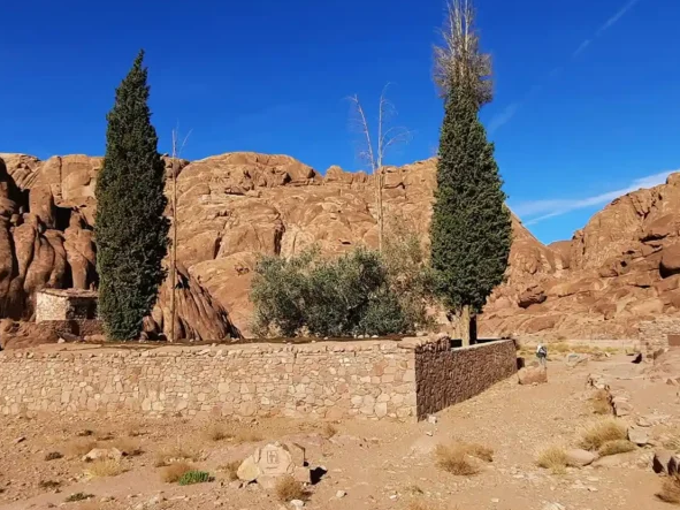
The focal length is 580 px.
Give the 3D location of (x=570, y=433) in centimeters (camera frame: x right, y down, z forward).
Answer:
(570, 444, 1465)

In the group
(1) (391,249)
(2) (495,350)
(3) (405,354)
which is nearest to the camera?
(3) (405,354)

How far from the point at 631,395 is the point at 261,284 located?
1692 centimetres

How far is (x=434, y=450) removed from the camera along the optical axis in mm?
12921

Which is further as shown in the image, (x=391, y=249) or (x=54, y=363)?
(x=391, y=249)

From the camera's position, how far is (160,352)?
762 inches

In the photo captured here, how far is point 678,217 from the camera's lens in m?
54.8

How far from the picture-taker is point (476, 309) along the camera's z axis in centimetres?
3002

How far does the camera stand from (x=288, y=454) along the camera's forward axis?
1125cm

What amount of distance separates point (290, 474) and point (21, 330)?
31.5m

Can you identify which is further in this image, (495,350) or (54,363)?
(495,350)

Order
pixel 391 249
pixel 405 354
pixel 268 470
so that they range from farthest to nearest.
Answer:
pixel 391 249 > pixel 405 354 > pixel 268 470

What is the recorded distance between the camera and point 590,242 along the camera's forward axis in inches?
3065

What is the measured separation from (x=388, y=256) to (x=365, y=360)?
1588cm

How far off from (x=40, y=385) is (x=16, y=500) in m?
10.7

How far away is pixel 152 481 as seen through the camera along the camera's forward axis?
1137cm

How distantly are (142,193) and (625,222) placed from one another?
63.9 meters

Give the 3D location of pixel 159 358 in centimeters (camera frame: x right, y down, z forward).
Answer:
(-614, 352, 1927)

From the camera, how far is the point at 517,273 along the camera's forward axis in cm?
7598

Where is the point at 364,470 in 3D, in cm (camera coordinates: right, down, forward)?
(48, 441, 1181)

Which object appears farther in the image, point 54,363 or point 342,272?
point 342,272

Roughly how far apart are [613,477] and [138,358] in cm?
1481

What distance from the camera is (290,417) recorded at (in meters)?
18.0
